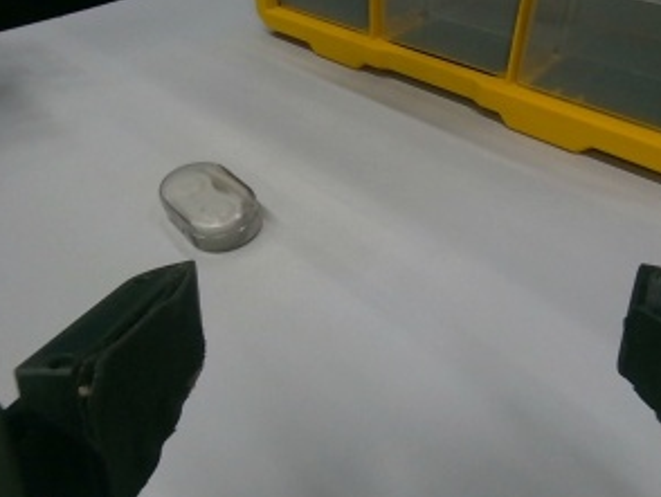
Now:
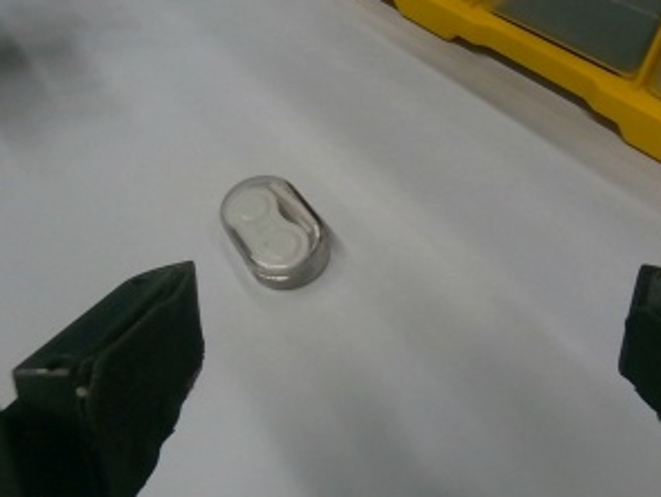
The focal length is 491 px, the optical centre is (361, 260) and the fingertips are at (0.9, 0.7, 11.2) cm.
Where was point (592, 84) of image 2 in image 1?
[475, 83]
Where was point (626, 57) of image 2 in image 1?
[496, 60]
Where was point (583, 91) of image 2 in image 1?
[469, 91]
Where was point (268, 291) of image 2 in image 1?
[205, 254]
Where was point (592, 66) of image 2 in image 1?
[473, 71]
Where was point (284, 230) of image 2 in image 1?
[219, 199]
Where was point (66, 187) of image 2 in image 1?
[8, 192]
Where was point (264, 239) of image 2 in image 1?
[200, 207]
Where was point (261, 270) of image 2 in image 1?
[198, 232]
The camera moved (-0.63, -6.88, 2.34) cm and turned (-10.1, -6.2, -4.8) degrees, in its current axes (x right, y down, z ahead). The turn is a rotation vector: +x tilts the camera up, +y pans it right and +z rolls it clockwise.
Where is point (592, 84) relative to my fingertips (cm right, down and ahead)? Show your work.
In image 1: (475, 83)
Lens distortion: small
With the camera's turn undone = (475, 83) rotated by (10.1, 6.2, 4.8) degrees = (566, -17)
Shift in y = -17 − 84 = -101 px
Pixels from centre = -17 − 260 = -277 px
Depth = (focal length × move down − pixels from centre × move ahead) ÷ shift = (491 × (-6.88) − (-277) × 2.34) ÷ (-101) = (-3378.08 − (-648.18)) ÷ (-101) = -2729.9 ÷ (-101) = 27.0 cm
Right of the camera ≈ 12.8 cm
Down from the camera ≈ -9.8 cm
From the fingertips = (right, down, depth) − fingertips = (12.8, -9.8, 27.0) − (0.9, 0.7, 11.2) = (11.9, -10.5, 15.8) cm
Between the fingers? no
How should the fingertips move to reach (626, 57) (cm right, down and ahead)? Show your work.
In image 1: (496, 60)
Lens distortion: small
With the camera's turn undone = (496, 60) rotated by (10.1, 6.2, 4.8) degrees = (594, -44)
Shift in y = -44 − 57 = -101 px
Pixels from centre = -44 − 260 = -304 px
Depth = (focal length × move down − pixels from centre × move ahead) ÷ shift = (491 × (-6.88) − (-304) × 2.34) ÷ (-101) = (-3378.08 − (-711.36)) ÷ (-101) = -2666.72 ÷ (-101) = 26.4 cm
Right of the camera ≈ 14.4 cm
Down from the camera ≈ -11.0 cm
From the fingertips = (right, down, depth) − fingertips = (14.4, -11.0, 26.4) − (0.9, 0.7, 11.2) = (13.5, -11.7, 15.2) cm
Between the fingers? no
